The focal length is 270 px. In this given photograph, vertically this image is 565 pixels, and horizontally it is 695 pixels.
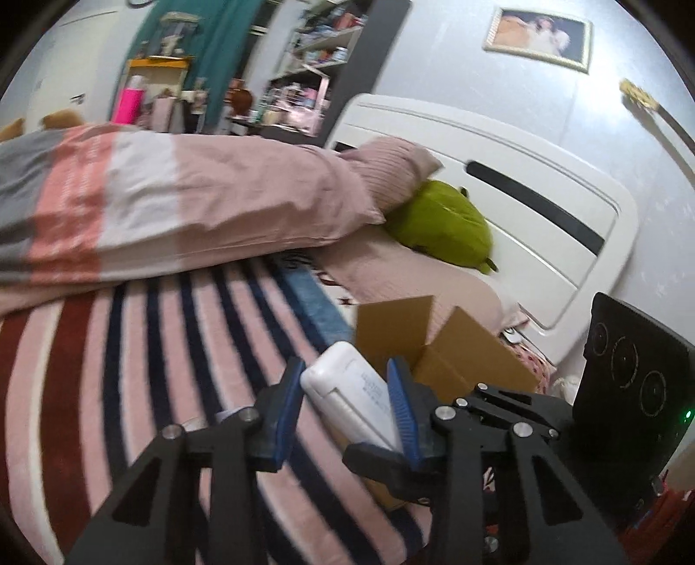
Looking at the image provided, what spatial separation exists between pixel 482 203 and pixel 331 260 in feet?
1.758

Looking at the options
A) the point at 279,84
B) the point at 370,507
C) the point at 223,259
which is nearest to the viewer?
the point at 370,507

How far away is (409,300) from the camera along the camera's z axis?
0.994 ft

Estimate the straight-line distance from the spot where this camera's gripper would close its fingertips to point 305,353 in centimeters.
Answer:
29.6

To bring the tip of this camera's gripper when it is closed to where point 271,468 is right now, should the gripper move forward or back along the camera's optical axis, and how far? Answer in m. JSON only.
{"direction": "back", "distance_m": 0.065}

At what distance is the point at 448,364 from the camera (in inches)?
12.77

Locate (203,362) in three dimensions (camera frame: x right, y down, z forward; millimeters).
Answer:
(-200, 95, 325)

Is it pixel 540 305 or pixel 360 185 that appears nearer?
pixel 360 185

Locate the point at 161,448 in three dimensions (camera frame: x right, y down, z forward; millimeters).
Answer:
(-54, 45, 54)

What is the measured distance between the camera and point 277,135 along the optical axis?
1.217m

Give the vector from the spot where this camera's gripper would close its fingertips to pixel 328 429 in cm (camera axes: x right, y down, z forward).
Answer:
(-2.4, 13.9, 18.3)

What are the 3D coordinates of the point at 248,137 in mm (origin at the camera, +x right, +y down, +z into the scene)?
(-239, -384, 538)

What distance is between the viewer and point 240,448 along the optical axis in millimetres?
61

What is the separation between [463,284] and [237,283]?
0.498 meters

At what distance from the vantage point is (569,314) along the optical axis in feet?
1.790

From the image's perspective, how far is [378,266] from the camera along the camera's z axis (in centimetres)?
59.7

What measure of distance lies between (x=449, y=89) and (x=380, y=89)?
495 mm

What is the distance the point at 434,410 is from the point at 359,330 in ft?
0.620

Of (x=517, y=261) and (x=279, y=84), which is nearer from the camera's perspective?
(x=517, y=261)

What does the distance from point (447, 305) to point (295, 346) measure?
0.984ft

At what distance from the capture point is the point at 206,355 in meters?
0.337

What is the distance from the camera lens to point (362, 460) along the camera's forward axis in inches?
3.57

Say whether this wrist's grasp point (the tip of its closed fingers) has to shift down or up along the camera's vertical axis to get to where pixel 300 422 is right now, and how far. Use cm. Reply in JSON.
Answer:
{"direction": "down", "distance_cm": 12.8}

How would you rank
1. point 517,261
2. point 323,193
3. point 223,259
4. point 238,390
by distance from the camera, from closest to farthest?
1. point 238,390
2. point 223,259
3. point 323,193
4. point 517,261

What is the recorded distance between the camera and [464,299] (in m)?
0.532

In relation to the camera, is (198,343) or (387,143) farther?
(387,143)

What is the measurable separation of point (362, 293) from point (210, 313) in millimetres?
314
